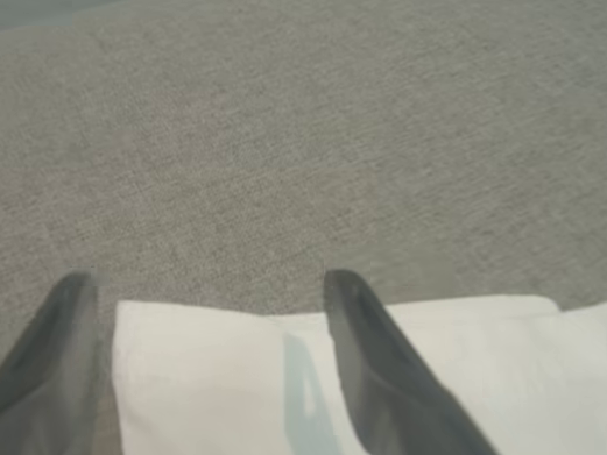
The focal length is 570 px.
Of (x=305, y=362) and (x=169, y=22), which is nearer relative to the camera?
(x=305, y=362)

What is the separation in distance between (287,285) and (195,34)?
0.103 metres

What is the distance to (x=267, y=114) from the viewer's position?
17.8cm

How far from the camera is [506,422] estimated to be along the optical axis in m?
0.139

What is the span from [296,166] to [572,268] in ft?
0.268

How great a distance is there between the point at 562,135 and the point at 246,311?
0.429 ft

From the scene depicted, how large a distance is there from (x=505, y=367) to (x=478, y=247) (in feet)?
0.112

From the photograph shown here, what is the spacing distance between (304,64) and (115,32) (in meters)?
0.065

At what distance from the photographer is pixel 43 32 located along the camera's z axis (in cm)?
18.2

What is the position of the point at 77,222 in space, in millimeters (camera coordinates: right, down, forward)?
(-57, -1, 139)

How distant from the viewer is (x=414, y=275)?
0.506 ft

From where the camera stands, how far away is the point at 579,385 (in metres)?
0.147

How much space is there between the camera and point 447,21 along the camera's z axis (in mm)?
232

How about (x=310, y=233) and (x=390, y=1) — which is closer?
(x=310, y=233)

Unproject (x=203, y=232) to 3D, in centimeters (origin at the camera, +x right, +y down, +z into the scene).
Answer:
(-2.6, 0.1, 14.6)

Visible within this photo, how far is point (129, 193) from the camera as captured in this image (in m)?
0.148

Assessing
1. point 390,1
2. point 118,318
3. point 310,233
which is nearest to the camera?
point 118,318

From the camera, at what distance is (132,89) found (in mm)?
173

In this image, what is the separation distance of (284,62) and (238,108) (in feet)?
0.099

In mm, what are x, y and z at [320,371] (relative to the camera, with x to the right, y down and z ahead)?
(4, 33, 133)

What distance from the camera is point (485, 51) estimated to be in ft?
0.736

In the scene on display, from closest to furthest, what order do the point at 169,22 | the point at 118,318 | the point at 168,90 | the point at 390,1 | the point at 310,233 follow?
1. the point at 118,318
2. the point at 310,233
3. the point at 168,90
4. the point at 169,22
5. the point at 390,1

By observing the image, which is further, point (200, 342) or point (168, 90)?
point (168, 90)
